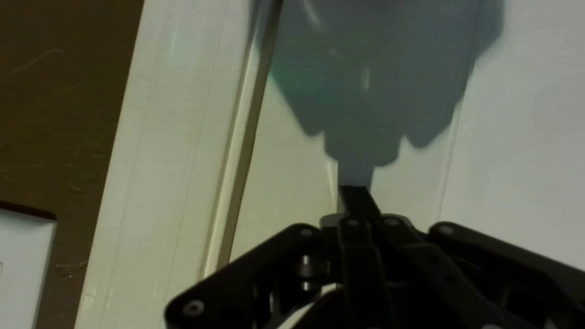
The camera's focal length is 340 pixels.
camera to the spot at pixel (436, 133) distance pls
Approx. 17.5 cm

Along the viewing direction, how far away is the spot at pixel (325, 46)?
Approx. 17.2 cm

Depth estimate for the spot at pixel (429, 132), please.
Approx. 17.5 cm

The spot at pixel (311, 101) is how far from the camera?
Approx. 17.4 cm

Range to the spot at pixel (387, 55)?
Approx. 17.3 cm

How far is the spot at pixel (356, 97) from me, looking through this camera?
Approx. 17.4 cm

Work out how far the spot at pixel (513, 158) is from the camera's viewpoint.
Approx. 17.6 cm

